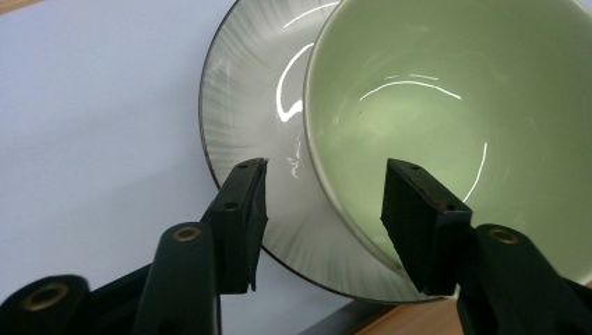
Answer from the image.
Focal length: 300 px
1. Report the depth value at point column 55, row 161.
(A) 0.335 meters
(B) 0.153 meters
B
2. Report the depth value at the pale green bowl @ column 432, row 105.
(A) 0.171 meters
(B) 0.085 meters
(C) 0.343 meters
A
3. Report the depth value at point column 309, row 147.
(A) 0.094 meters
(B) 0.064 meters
A
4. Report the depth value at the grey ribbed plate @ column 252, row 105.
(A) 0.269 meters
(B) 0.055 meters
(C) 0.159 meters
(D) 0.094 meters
C
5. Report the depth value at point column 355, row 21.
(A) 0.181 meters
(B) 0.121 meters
B
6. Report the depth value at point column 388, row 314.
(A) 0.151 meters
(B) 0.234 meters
A
